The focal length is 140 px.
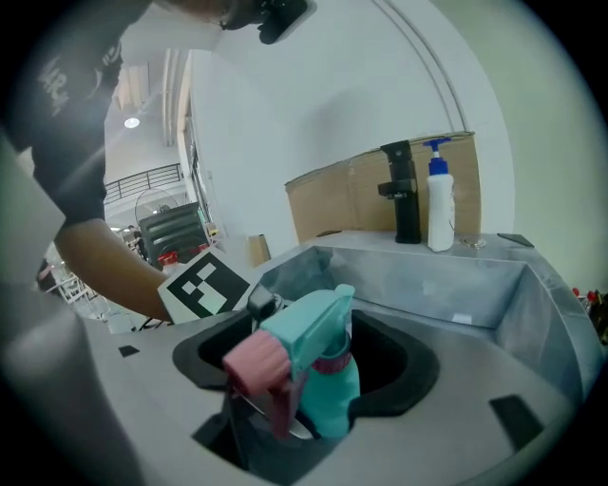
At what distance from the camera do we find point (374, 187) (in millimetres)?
333

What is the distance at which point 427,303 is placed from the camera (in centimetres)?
19.7

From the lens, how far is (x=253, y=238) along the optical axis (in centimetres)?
98.7

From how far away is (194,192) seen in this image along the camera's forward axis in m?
3.953

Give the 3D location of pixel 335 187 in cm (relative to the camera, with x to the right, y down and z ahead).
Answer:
(10.6, -16.0, 41.9)

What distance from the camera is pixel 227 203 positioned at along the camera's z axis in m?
1.268

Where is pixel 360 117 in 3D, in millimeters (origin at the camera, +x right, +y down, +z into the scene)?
(160, -331, 302)

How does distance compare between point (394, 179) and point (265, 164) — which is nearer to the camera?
point (394, 179)

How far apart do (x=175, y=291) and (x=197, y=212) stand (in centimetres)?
119.6

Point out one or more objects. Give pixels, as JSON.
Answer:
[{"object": "white pump dispenser", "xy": [438, 205]}, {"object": "pink trigger", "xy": [254, 365]}, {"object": "black faucet", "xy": [404, 195]}]

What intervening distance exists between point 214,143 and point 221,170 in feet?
1.020

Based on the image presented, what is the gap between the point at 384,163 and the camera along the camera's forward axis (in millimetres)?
295

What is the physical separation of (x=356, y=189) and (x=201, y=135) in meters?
2.024

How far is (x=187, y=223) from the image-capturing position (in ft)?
3.095

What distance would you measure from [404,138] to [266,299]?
0.425m

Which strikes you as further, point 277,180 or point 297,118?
point 277,180

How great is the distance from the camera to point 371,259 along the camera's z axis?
0.259 m

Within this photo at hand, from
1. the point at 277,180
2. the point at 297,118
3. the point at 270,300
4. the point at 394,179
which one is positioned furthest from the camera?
the point at 277,180
